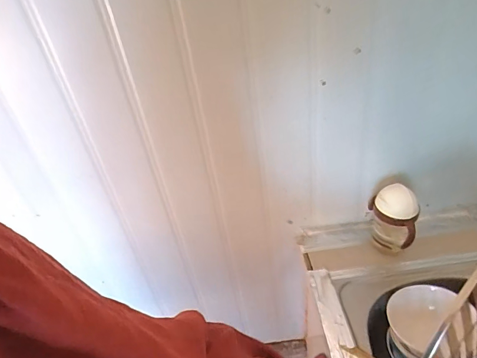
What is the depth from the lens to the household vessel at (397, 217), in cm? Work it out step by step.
Opposite edges: (395, 182), (395, 251)
Actual span across the line of sight: about 13.3 cm
Span in the image = 251 - 182 = 69 px
Focal length: about 360 px
Distance from the camera = focal length * actual span / span in the image = 360 * 13.3 / 69 = 69.4 cm
